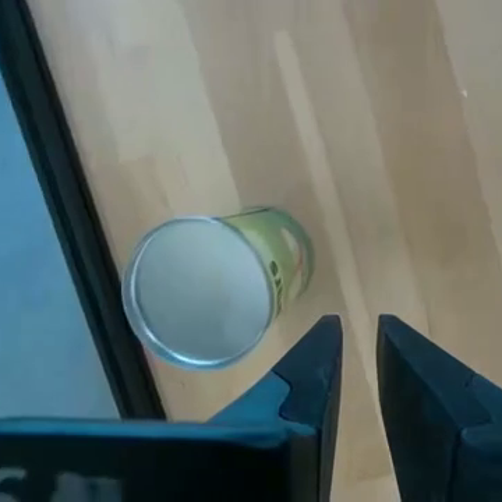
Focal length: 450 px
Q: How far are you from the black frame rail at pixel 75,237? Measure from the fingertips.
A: 25.0 cm.
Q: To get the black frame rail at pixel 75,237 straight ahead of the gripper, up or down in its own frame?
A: Down.
